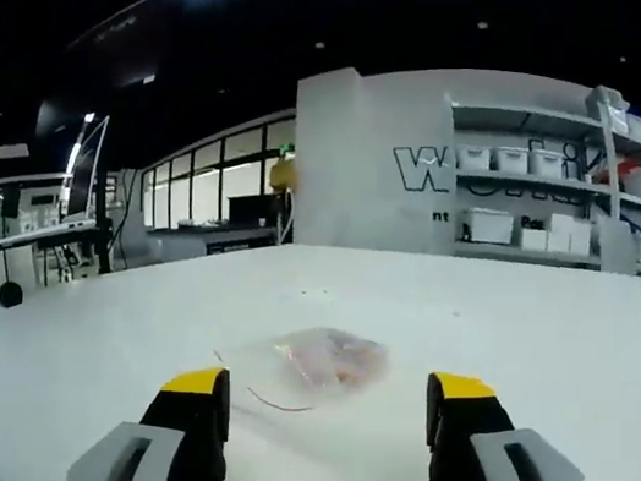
Operator: Need depth of the stand at x=103, y=242 from the camera. Roughly is fine.
Robot: It's 0.5 metres away.
Operator: How far into the scene is pixel x=478, y=198, counting from the camera? Roughly is fine.
Robot: Approximately 2.2 metres.
Operator: Pixel x=235, y=235 — depth? Roughly is fine.
Robot: The camera is 2.4 metres from pixel x=235, y=235.
Operator: Estimate the true distance between pixel x=478, y=198 and the stand at x=103, y=242. Roughly is fine.
Robot: Just about 2.7 metres.
Operator: Is pixel x=337, y=88 less than 4 metres away from where the picture was taken?
Robot: Yes.
Operator: How far is pixel x=324, y=182 from where the picture was taken? Roughly is fine.
Robot: I'd say 2.8 metres.
Operator: How far does pixel x=324, y=182 sit from pixel x=235, y=235? Roughly is fine.
Robot: About 1.1 metres.
Operator: Guess how far pixel x=338, y=154 is from the lens. Roughly is fine.
Robot: Its depth is about 2.7 metres.
